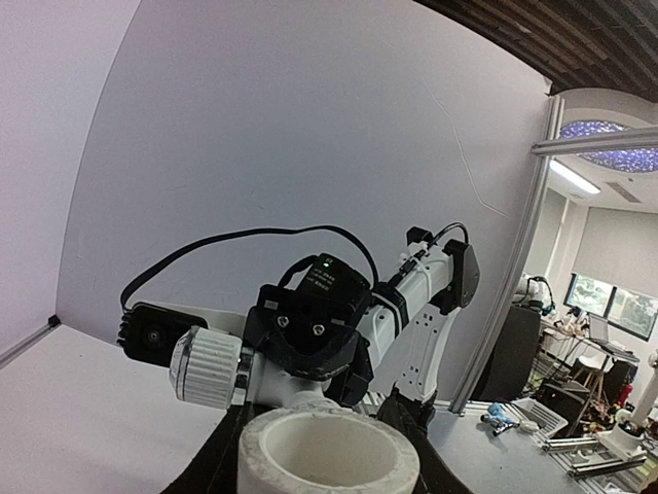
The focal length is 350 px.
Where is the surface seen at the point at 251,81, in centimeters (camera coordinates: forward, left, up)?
(66.3, 14.2, 32.8)

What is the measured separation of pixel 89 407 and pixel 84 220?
16.00 inches

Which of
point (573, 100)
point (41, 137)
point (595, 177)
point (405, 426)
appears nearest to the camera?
point (405, 426)

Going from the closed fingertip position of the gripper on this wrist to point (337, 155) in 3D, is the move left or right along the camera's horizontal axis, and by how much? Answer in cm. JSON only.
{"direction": "right", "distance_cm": 3.5}

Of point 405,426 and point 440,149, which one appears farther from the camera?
point 440,149

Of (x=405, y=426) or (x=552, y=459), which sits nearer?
(x=405, y=426)

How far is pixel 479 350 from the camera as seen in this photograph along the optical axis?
2.696 ft

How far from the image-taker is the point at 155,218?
0.679 metres

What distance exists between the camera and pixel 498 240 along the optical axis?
2.587ft

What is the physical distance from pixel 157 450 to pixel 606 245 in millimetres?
5997

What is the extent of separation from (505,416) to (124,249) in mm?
1058

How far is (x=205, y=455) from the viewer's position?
6.4 cm

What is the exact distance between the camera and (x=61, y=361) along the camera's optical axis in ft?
1.700

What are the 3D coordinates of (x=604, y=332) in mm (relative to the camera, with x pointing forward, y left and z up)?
(2036, -2203, -714)

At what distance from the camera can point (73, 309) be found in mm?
675

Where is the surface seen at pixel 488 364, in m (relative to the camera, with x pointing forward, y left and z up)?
(1.310, -0.716, -0.526)

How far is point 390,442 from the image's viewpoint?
0.238ft

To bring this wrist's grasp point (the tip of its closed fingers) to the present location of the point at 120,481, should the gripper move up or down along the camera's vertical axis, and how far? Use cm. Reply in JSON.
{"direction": "down", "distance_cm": 27.2}

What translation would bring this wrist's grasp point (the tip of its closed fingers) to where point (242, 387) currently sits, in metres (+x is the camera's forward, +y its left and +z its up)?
(0.059, 0.037, -0.017)

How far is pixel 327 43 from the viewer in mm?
669

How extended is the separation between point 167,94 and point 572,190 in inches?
213.86

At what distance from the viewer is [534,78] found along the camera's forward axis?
742mm

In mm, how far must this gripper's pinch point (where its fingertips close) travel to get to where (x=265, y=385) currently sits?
70

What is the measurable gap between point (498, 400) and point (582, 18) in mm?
2226

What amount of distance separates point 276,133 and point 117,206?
0.375 m

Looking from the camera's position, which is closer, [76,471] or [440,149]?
[76,471]

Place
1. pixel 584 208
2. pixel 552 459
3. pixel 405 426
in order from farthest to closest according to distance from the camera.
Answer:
1. pixel 584 208
2. pixel 552 459
3. pixel 405 426
